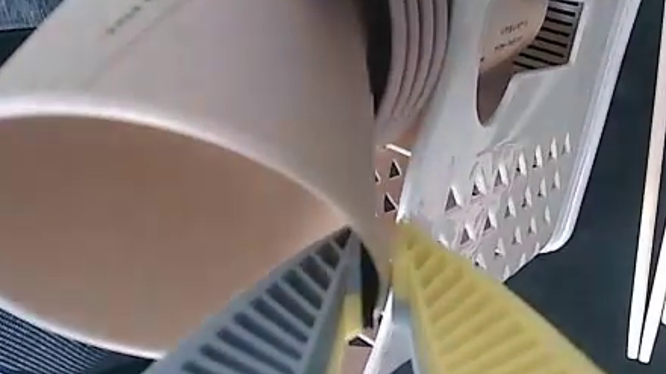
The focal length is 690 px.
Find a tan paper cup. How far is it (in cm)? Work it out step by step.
Location: (126, 220)
Edge pixels: (31, 318), (351, 1)
Size in pixels = √((351 − 31)² + (318 − 1)²) = 450 px
True size ≈ 11.1 cm
Depth = focal length × true size / size in pixels = 690 × 11.1 / 450 = 17.0 cm
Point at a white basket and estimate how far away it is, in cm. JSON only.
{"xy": [495, 190], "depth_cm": 22.5}
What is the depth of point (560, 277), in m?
0.32
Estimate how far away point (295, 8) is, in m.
0.15
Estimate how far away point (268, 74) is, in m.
0.14
